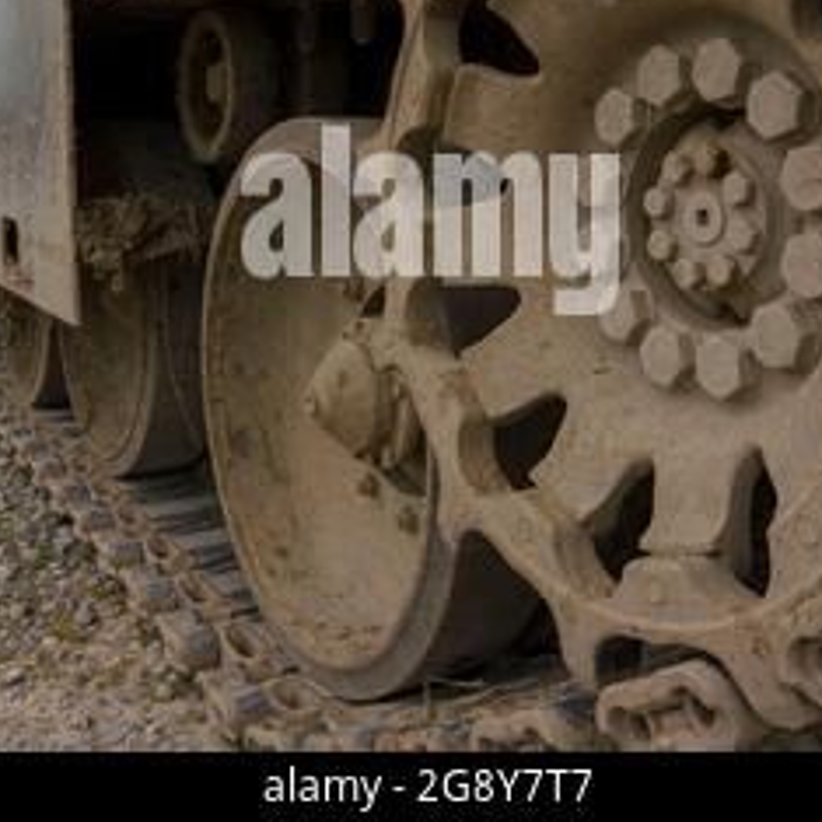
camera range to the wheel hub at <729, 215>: 132 centimetres.
